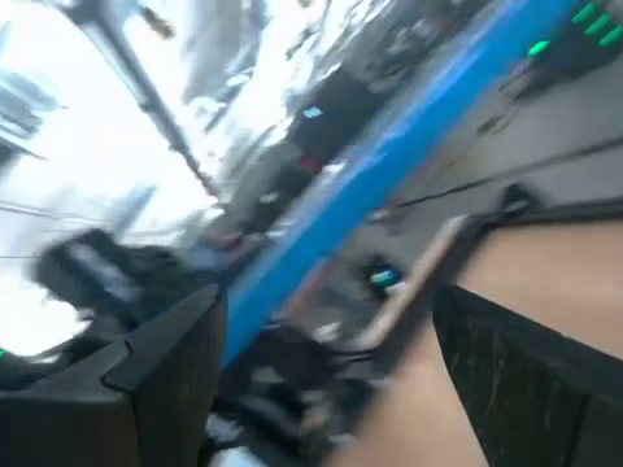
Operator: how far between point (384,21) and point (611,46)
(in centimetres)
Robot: 210.7 centimetres
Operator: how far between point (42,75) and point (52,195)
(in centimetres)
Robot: 100.6 centimetres
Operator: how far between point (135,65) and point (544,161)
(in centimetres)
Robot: 301.3 centimetres
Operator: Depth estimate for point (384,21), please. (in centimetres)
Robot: 428.1 centimetres
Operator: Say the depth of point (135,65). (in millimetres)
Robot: 3169 millimetres
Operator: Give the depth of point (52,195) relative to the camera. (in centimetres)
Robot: 332.5 centimetres
